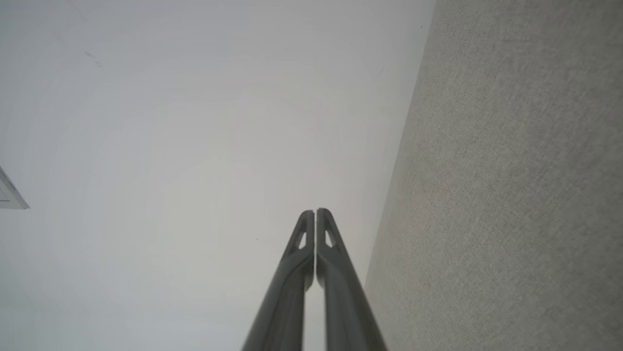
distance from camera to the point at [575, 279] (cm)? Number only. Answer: 12.2
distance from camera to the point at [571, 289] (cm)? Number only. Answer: 12.3
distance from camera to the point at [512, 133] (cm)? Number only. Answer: 16.5
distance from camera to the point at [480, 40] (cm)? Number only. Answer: 20.2
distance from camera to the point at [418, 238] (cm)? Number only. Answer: 30.6
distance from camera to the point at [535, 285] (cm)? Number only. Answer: 14.4
